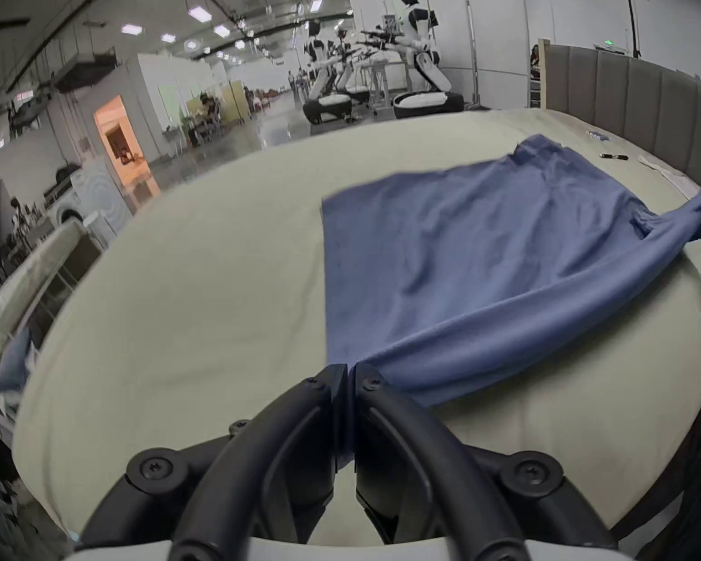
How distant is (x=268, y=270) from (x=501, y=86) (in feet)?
11.024

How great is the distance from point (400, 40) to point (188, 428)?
105.02 inches

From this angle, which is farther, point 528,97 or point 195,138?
point 195,138

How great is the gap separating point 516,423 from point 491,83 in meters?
3.561

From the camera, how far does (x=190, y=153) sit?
4.726 metres

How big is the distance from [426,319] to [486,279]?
0.085m

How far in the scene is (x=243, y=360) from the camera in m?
0.266

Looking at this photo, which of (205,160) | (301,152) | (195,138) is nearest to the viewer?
(301,152)

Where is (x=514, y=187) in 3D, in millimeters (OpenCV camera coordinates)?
(289, -157, 372)

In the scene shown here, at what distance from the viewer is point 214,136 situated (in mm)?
5340

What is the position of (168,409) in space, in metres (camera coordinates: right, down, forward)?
(-0.209, 0.157, 0.231)

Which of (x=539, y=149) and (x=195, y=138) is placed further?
(x=195, y=138)

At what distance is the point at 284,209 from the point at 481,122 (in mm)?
808

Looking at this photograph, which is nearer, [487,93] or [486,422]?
[486,422]

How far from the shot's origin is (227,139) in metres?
4.674

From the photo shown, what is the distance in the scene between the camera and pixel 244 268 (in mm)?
385

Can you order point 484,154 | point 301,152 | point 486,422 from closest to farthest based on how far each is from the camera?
point 486,422 < point 484,154 < point 301,152

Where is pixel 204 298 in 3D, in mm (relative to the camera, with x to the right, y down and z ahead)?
(-220, 31, 353)

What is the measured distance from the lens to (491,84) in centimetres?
220.5

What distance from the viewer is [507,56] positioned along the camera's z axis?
169.2 cm

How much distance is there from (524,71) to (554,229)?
2.834 m

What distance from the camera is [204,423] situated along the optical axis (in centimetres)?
21.7

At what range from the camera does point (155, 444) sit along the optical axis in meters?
0.199
